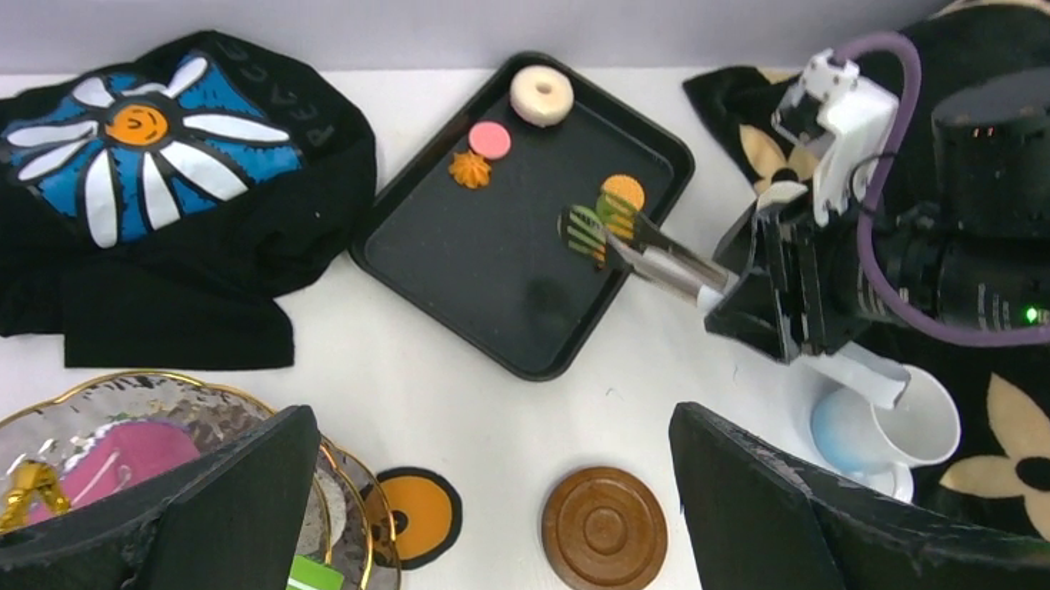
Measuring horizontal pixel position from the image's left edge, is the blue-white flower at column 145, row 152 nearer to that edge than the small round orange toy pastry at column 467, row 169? Yes.
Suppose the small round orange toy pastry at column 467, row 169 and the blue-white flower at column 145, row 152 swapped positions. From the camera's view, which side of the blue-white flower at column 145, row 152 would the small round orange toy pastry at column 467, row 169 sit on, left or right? Left.
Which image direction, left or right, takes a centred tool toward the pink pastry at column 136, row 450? Left.
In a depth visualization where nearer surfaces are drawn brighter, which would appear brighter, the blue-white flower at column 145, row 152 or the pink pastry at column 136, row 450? The pink pastry.
